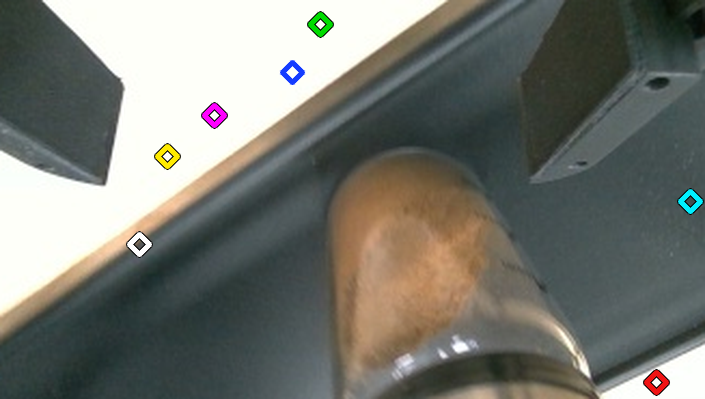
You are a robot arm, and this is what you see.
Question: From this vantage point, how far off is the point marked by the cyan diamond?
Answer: 18.1 centimetres

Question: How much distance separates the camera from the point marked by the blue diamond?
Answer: 13.0 centimetres

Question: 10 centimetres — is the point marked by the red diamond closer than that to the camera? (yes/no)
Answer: no

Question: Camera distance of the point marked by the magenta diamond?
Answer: 13.5 centimetres

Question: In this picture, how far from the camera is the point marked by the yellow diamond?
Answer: 14.0 centimetres

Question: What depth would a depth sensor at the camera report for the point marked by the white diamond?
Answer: 15.6 centimetres

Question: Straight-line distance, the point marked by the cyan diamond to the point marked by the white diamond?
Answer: 20.7 centimetres

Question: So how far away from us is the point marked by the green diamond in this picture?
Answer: 12.4 centimetres

